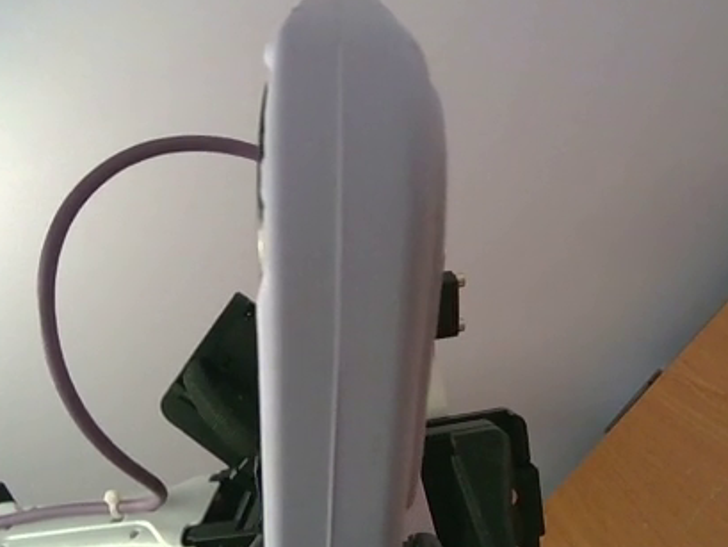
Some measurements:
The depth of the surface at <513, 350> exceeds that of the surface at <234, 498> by 37.8 centimeters.
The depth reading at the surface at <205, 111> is 67.7 centimeters.
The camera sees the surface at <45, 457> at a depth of 75.5 centimeters.
